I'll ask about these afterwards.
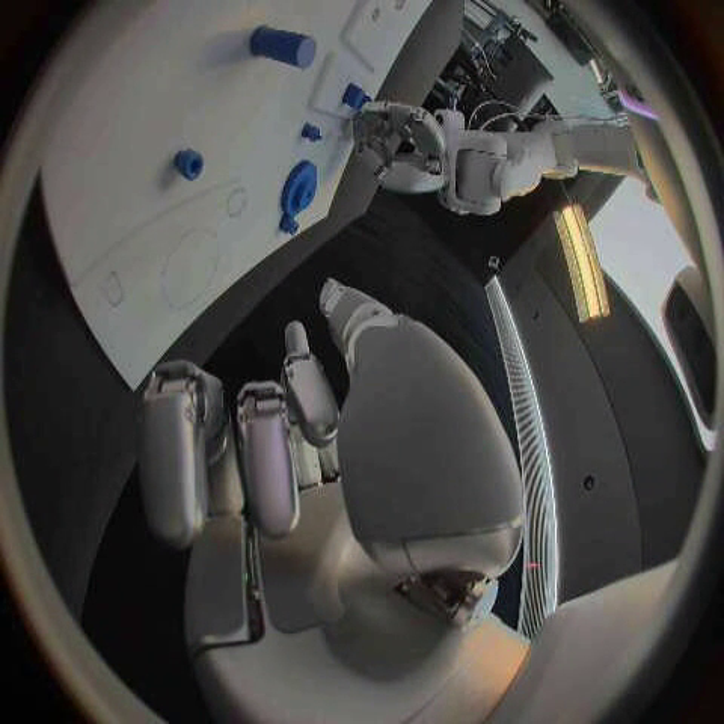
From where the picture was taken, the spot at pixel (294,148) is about 16 centimeters away.
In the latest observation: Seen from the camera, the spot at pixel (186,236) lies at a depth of 11 centimeters.
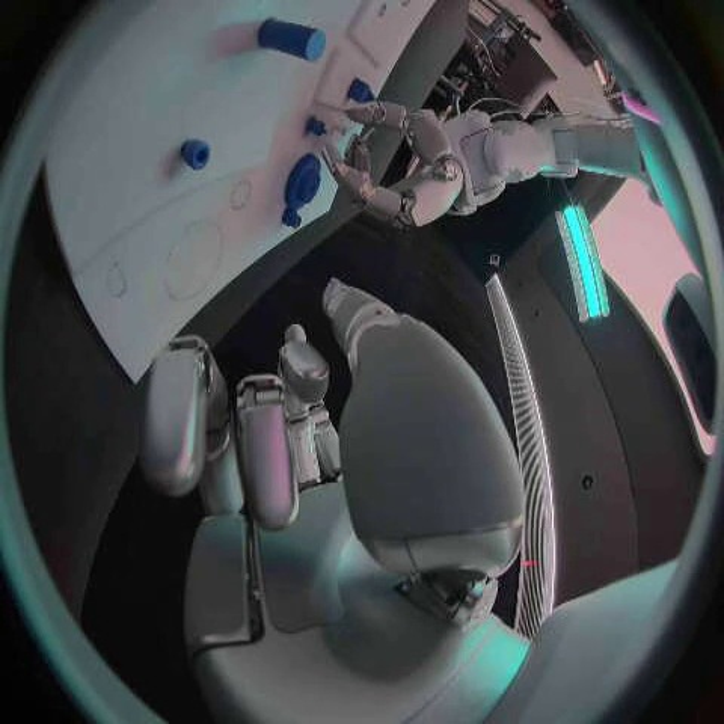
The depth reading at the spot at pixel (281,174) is 17 centimeters.
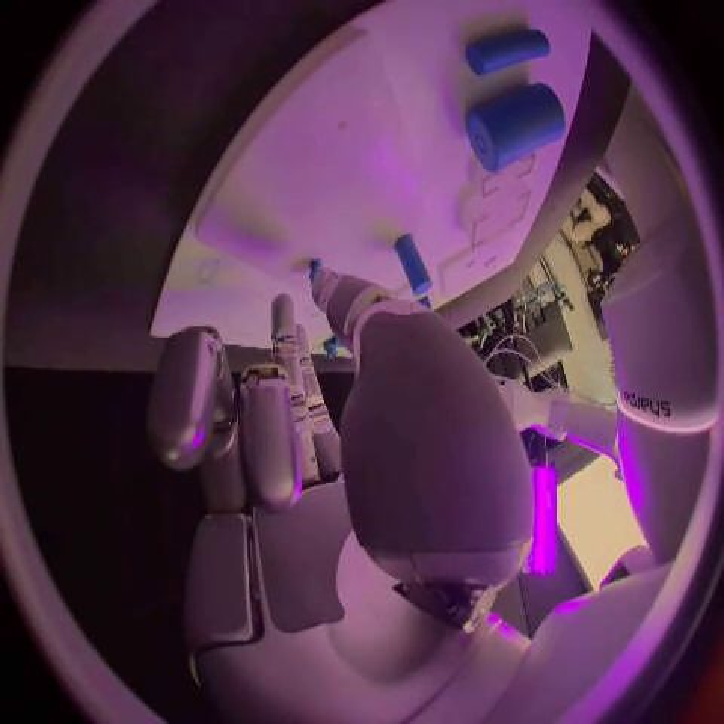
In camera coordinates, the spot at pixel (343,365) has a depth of 50 centimeters.
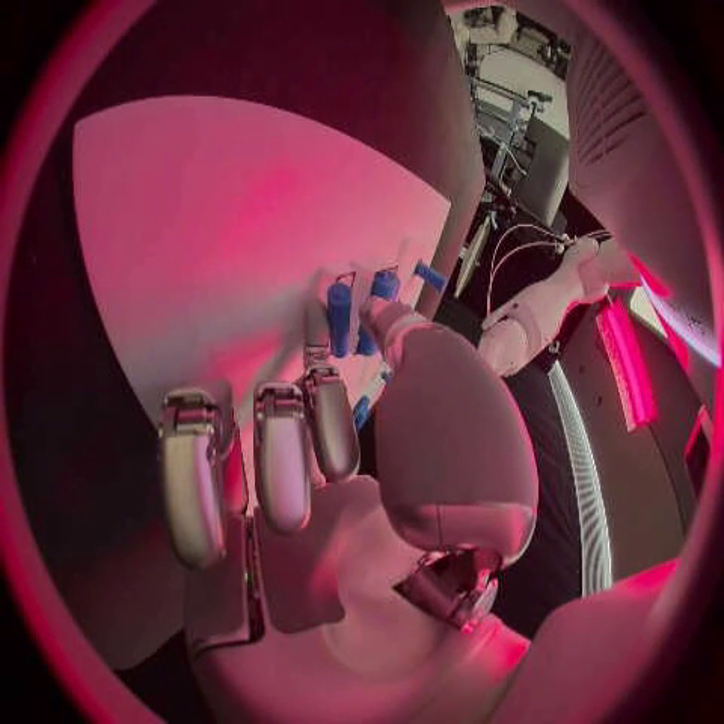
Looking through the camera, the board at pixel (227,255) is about 7 centimeters away.
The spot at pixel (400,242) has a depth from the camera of 19 centimeters.
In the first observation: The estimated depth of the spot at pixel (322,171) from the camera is 25 centimeters.
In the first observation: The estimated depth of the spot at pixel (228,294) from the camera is 22 centimeters.
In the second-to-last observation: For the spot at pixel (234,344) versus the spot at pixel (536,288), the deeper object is the spot at pixel (536,288).
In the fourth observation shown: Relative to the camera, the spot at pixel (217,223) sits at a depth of 6 centimeters.
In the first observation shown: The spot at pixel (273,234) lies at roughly 24 centimeters from the camera.
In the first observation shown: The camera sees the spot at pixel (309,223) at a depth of 33 centimeters.
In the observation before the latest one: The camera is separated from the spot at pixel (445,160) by 10 centimeters.
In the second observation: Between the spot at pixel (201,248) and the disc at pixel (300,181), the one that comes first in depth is the spot at pixel (201,248).
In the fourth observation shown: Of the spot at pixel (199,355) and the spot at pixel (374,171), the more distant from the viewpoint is the spot at pixel (374,171).
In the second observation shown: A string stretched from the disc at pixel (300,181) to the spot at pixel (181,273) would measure 15 centimeters.
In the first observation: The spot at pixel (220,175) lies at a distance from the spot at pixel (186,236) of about 5 centimeters.
